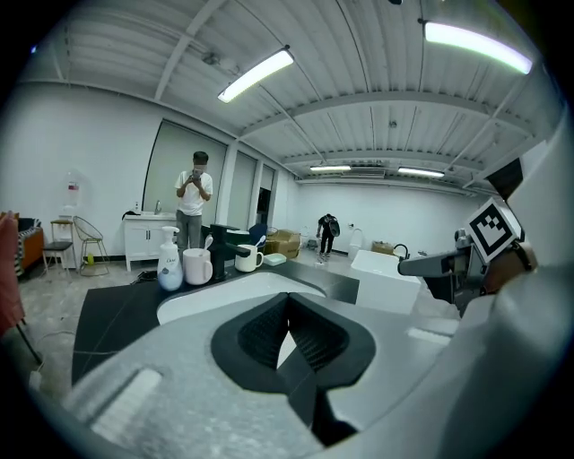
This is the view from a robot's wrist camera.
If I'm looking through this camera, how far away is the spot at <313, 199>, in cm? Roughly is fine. It's 507 centimetres away.
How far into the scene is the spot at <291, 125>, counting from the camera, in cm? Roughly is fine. The spot at <291, 125> sits about 238 centimetres away.
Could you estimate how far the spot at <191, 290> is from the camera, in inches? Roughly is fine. 12 inches.
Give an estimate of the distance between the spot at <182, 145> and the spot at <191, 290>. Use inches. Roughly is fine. I get 120 inches.
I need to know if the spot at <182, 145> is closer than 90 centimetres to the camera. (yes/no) no
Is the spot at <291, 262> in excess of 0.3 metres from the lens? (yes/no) yes
